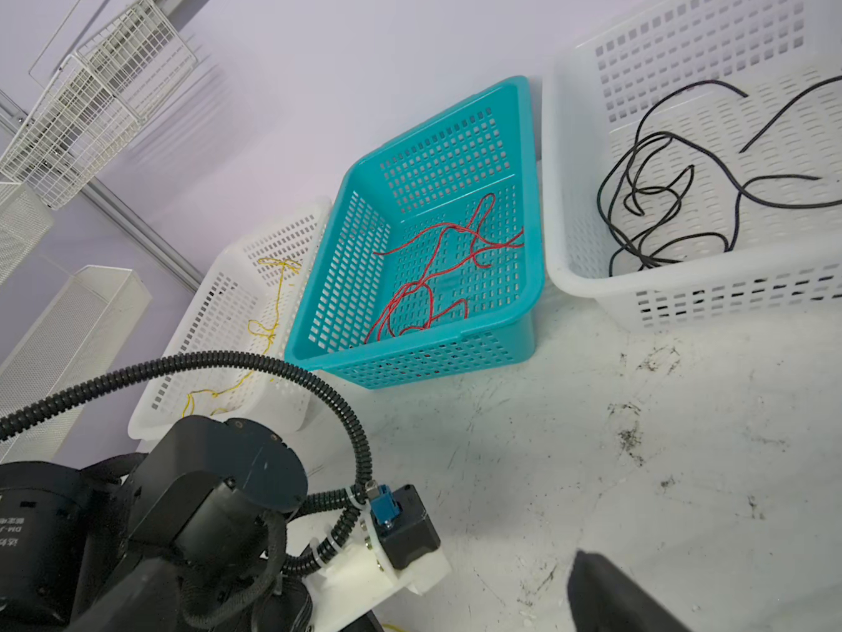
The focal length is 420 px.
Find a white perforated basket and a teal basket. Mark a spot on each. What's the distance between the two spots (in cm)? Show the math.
White perforated basket: at (132, 79), depth ≈ 60.3 cm
Teal basket: at (419, 183), depth ≈ 60.7 cm
Gap in the image plane ≈ 43.5 cm
Depth gap = 60.7 − 60.3 = 0.4 cm
Distance = √(gap in the image plane² + depth gap²) = √(43.5² + 0.4²) = 43.5 cm
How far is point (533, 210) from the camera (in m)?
0.352
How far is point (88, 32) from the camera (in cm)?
58.0
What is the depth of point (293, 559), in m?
0.244
